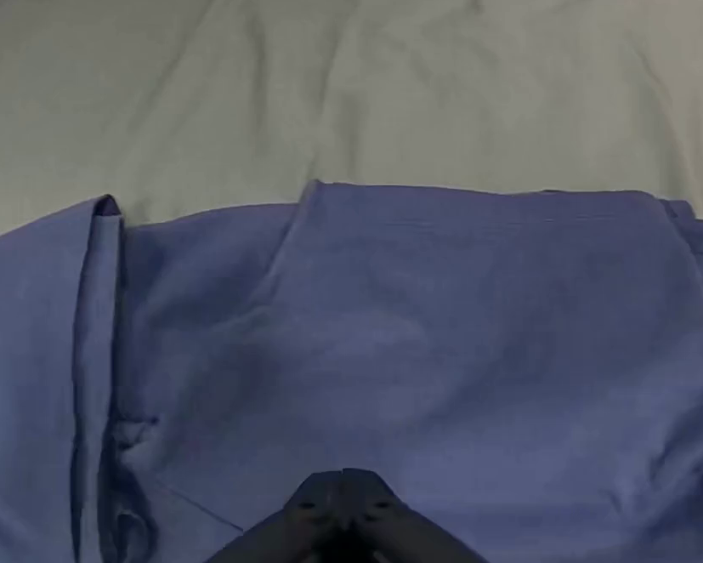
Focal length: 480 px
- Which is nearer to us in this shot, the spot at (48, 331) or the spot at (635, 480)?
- the spot at (635, 480)
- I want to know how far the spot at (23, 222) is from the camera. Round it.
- 24 centimeters
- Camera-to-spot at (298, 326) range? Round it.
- 19 centimeters
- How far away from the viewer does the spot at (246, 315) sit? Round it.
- 20 centimeters
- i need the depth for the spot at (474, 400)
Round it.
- 17 centimeters
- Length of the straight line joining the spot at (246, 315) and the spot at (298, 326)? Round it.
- 2 centimeters
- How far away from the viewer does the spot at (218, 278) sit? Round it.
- 20 centimeters
